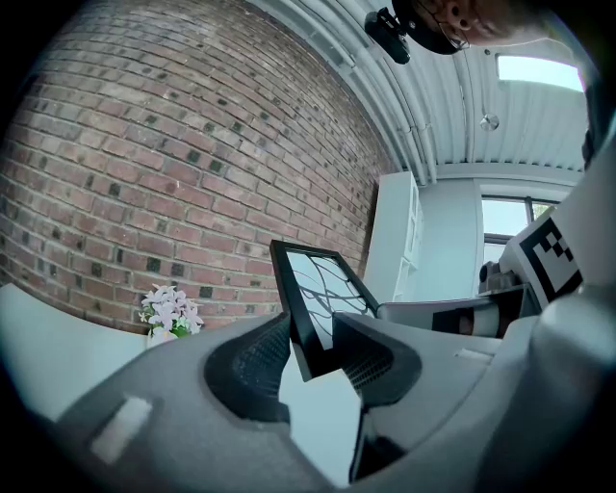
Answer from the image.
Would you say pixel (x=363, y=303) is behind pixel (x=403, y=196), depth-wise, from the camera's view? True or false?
False
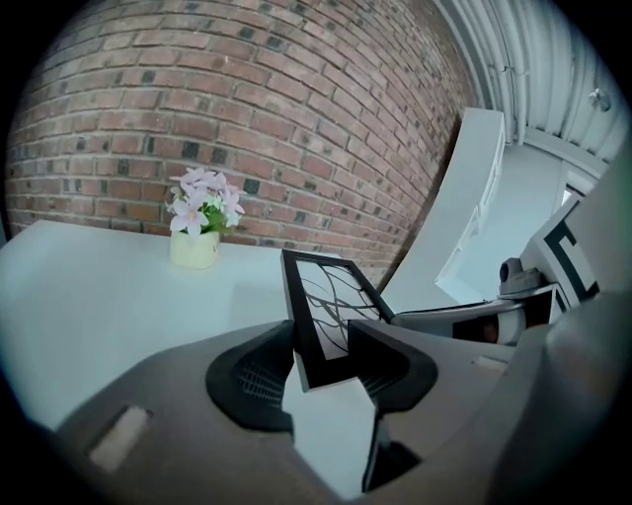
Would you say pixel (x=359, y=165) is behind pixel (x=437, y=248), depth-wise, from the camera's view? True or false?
False
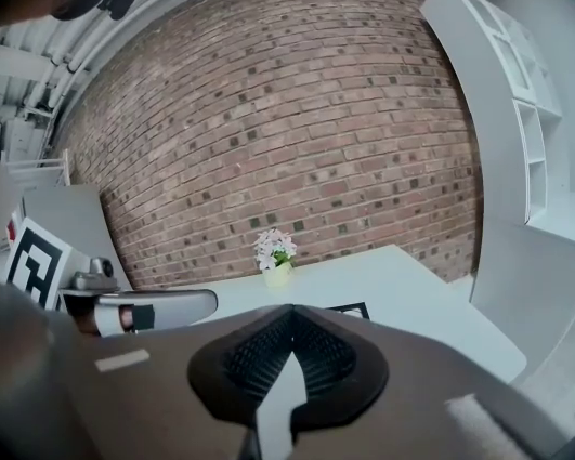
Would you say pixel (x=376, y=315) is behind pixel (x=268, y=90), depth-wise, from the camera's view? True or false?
False
